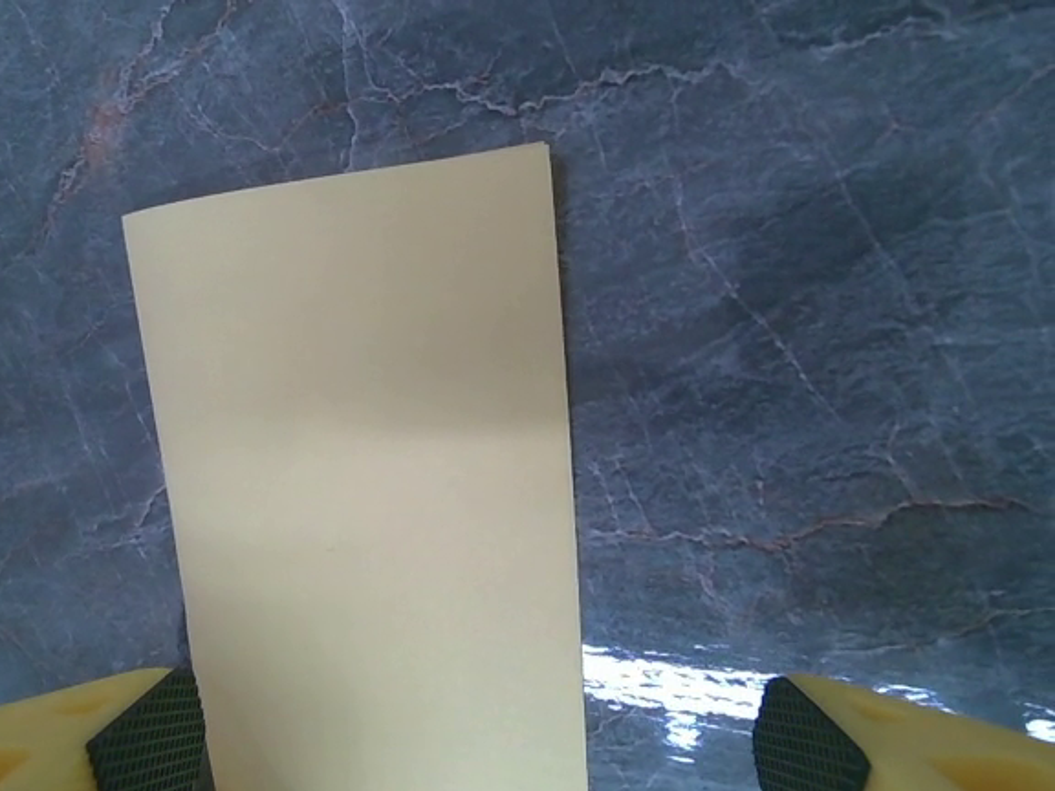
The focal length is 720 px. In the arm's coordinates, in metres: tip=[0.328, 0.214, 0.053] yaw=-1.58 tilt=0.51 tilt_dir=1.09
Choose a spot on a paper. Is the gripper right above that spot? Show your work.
Paper: pixel (369, 476)
Going straight down, the gripper lands at: (572, 592)
Error right in the image ~ -0.041 m
Error up in the image ~ 0.016 m
Image right, in the arm's axes = (cos(yaw), sin(yaw)) = (cos(-1.58), sin(-1.58)) = (-0.009, -1.000)
Image up, in the arm's axes = (-sin(yaw), cos(yaw)) = (1.000, -0.009)
Move = error right * image right + error up * image up = -0.041 * (-0.009, -1.000) + 0.016 * (1.000, -0.009) = (0.016, 0.041) m
Goal = tip + move = (0.328, 0.214) + (0.016, 0.041) = (0.344, 0.255) m
Length of the move = sqrt(0.016**2 + 0.041**2) = 0.044 m
Lined up (within 0.02 m)? 0.044 >= 0.02, so no
